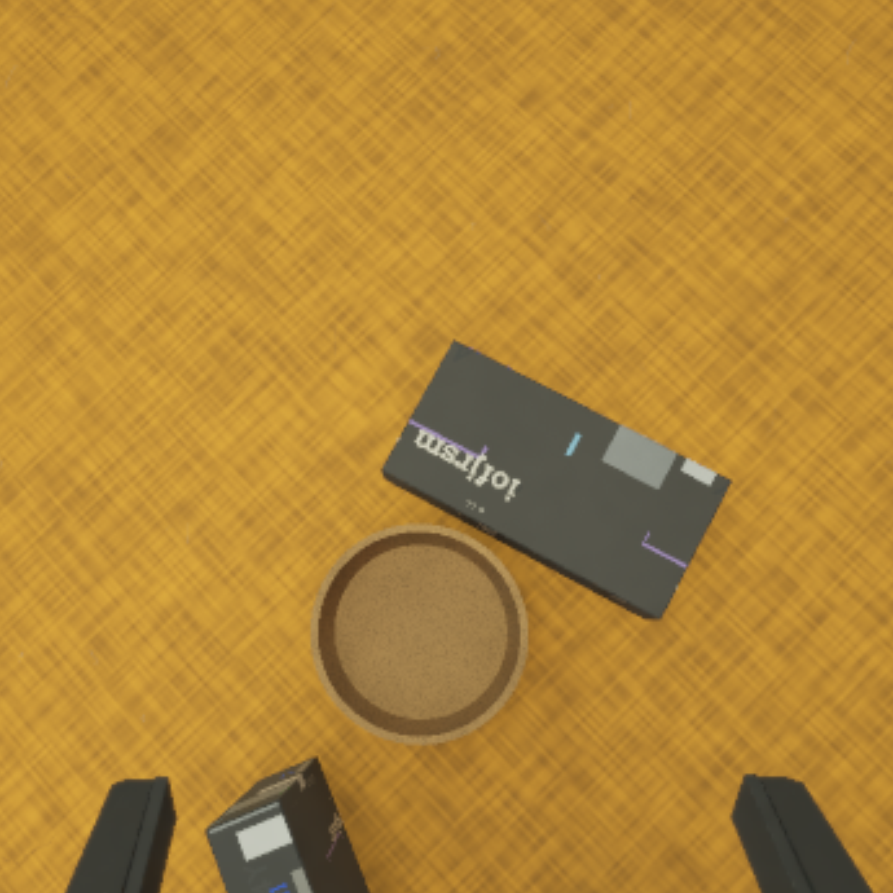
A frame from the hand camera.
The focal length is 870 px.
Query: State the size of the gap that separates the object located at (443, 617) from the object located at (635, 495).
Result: 0.9 cm
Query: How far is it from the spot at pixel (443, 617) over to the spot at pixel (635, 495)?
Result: 10.7 cm
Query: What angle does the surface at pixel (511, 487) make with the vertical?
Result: 90°
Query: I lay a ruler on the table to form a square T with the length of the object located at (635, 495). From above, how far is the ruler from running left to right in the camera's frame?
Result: 64°
